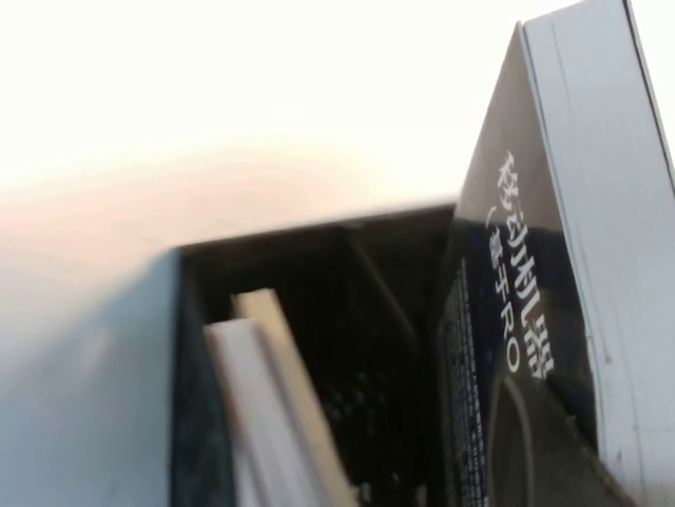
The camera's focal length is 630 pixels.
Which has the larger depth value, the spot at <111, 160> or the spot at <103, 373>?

spot at <103, 373>

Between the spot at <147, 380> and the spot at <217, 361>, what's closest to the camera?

spot at <217, 361>

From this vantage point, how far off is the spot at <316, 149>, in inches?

11.9

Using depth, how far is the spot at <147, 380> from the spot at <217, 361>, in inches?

4.7

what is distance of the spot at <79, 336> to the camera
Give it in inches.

11.9

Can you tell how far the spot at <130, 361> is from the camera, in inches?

12.9

